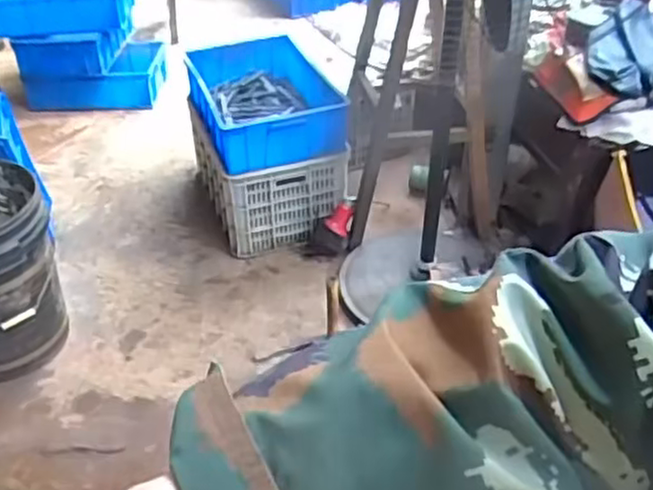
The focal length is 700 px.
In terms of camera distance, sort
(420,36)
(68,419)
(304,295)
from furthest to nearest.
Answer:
(420,36)
(304,295)
(68,419)

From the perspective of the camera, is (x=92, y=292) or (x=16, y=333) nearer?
(x=16, y=333)

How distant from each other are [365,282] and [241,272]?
0.383 m

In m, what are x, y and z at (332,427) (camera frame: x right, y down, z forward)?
(0.002, 0.068, 0.263)

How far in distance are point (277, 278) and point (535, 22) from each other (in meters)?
1.077

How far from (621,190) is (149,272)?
50.85 inches

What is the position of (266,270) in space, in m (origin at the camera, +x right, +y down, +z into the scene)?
(-0.178, 0.074, 2.053)

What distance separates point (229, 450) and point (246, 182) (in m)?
1.708

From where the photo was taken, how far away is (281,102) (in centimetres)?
226.6

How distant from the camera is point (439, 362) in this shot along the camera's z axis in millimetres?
291

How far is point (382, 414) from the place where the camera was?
0.267 meters

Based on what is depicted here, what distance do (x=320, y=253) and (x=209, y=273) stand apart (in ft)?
1.097

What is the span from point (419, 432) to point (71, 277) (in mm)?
1950

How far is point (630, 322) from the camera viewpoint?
0.265 m

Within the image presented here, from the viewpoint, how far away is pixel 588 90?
1615mm

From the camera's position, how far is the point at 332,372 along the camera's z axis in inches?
11.11

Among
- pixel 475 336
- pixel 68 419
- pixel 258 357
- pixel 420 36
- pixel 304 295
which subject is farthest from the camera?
pixel 420 36

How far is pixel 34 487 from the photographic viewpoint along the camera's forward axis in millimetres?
1444

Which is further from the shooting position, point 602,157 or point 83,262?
point 83,262

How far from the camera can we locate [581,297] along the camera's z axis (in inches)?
11.03

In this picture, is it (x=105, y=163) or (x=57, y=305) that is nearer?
(x=57, y=305)

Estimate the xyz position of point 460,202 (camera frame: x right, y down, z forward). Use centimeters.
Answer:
(43.2, -13.7, 231.0)

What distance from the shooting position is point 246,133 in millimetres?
1855
